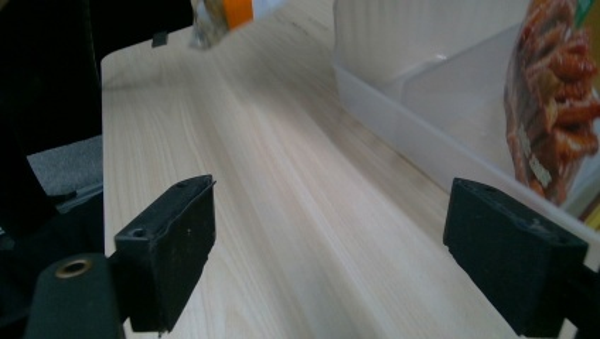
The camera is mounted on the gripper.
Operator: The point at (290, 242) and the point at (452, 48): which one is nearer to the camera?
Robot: the point at (290, 242)
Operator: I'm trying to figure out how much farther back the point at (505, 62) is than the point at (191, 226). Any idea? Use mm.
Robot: 157 millimeters
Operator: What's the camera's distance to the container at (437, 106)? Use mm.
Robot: 223 millimeters
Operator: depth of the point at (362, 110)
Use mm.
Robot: 240 millimeters
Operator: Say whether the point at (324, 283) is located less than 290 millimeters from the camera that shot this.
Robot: yes
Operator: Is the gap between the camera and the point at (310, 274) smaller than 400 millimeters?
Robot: yes
